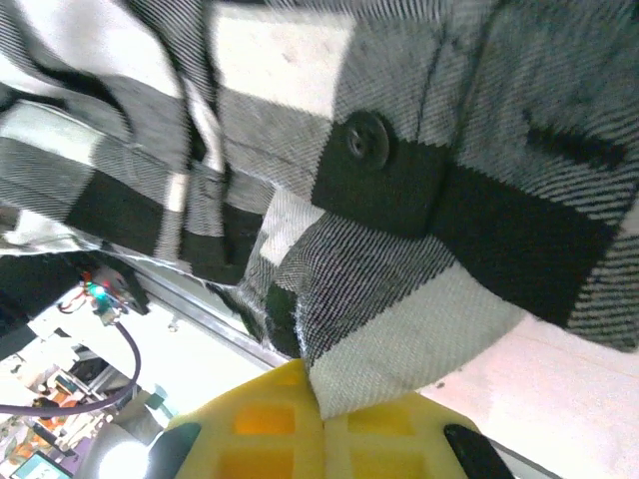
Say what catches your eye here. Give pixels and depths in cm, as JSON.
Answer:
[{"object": "cloth", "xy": [399, 200], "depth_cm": 8.4}]

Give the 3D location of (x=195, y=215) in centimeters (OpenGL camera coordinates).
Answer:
(-4.7, 0.9, -15.0)

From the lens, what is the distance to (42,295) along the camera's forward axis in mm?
338

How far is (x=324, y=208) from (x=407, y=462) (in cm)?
6.0

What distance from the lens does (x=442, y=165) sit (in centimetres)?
7.8

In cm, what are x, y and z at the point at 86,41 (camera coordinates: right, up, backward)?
(-7.0, 6.0, -11.8)

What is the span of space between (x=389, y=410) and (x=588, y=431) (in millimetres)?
123

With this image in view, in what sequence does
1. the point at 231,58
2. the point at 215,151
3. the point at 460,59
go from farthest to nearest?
1. the point at 215,151
2. the point at 231,58
3. the point at 460,59

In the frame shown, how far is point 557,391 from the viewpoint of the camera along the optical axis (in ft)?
0.46

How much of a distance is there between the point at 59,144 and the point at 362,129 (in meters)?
0.13

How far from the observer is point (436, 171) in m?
0.08

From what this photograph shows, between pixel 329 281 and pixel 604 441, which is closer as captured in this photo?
pixel 329 281

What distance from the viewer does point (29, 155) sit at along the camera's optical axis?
0.498ft

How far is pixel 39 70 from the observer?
0.426ft

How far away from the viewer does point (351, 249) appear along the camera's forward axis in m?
0.09

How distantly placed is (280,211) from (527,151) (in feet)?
0.22

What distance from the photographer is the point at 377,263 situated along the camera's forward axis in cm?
8.5

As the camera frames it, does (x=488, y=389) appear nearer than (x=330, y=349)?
No
